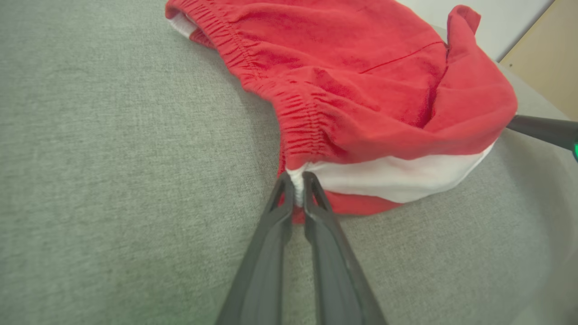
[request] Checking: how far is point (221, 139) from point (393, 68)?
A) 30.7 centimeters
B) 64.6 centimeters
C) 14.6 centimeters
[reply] C) 14.6 centimeters
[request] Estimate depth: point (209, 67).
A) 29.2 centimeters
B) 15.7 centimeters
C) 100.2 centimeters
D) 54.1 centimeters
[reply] B) 15.7 centimeters
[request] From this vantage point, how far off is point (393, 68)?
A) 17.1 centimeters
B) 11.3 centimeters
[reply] A) 17.1 centimeters
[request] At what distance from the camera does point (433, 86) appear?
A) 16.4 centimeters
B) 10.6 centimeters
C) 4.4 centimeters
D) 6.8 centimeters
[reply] A) 16.4 centimeters
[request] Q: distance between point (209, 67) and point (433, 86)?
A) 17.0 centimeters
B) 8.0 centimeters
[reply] A) 17.0 centimeters
